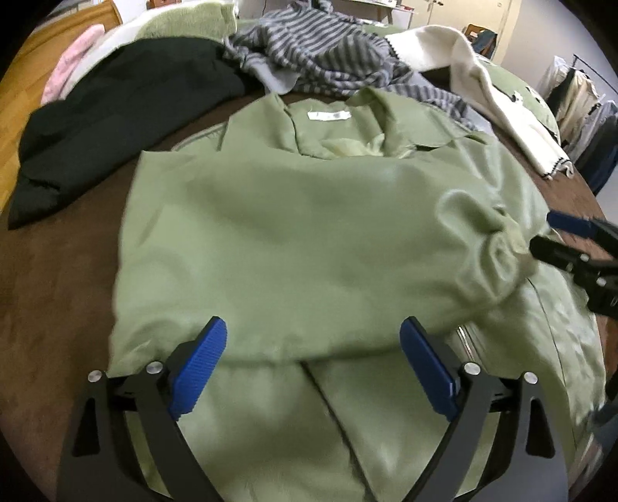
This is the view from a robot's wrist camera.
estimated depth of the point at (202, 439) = 10.1 cm
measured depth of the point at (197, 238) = 16.8 cm
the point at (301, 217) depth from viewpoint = 16.2 cm
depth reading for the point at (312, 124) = 26.9 cm
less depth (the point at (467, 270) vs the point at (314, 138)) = the point at (467, 270)
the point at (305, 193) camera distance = 16.2 cm
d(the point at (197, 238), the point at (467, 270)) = 20.2 cm
